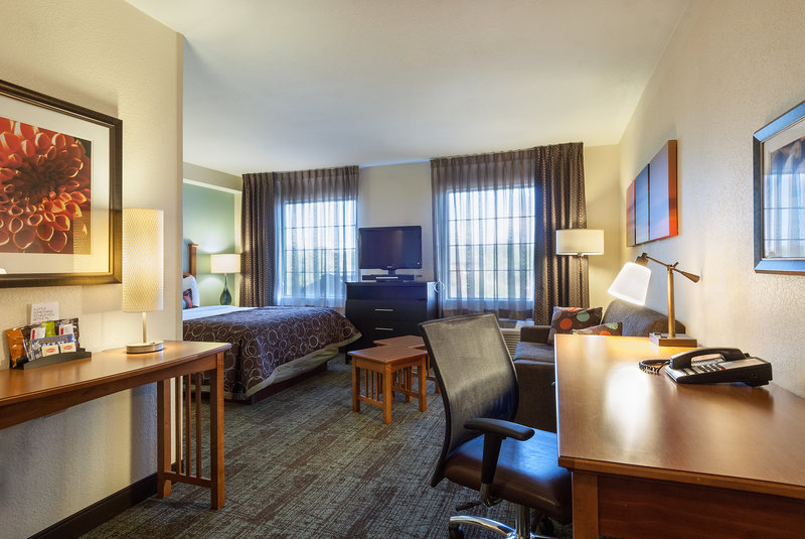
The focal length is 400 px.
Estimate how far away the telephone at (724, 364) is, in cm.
127.2
